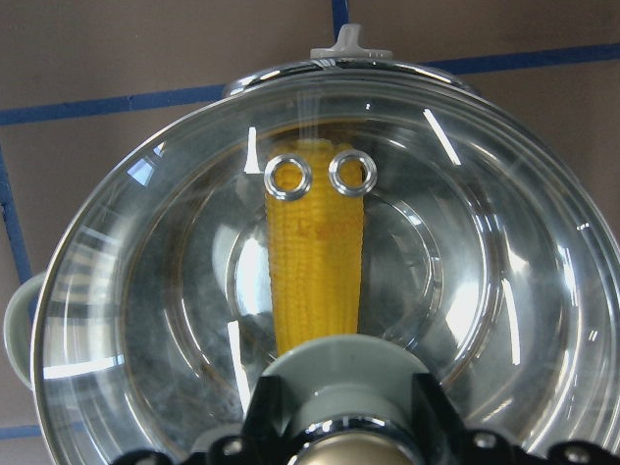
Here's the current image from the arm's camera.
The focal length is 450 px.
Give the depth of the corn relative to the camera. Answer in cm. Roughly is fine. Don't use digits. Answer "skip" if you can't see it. Twenty-three centimetres
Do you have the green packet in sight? Nope
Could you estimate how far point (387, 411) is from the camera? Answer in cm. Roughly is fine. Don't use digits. Fourteen centimetres
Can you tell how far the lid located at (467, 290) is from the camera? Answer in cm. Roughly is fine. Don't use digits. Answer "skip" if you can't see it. Twenty-seven centimetres
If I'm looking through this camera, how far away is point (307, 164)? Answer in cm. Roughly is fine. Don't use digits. Twenty-one centimetres
